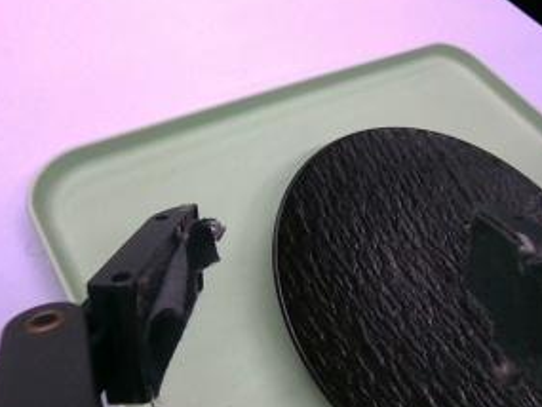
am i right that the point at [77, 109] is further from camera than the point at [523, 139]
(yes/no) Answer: No.
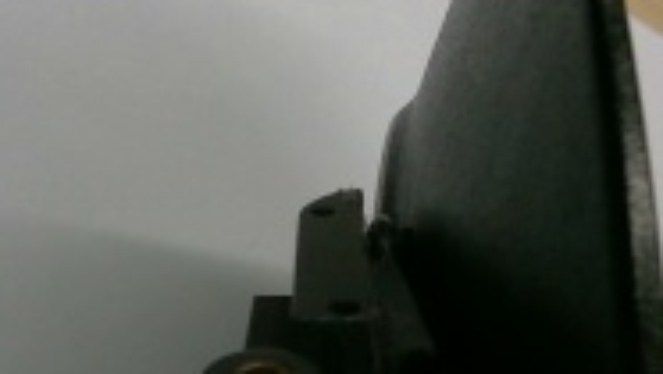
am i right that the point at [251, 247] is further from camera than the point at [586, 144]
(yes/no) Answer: Yes.
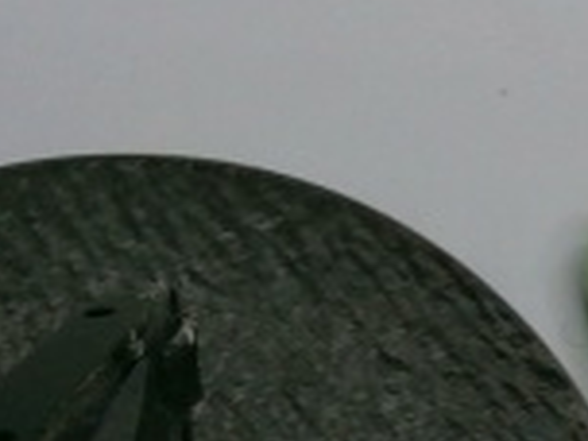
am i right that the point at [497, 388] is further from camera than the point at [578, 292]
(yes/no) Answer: No.
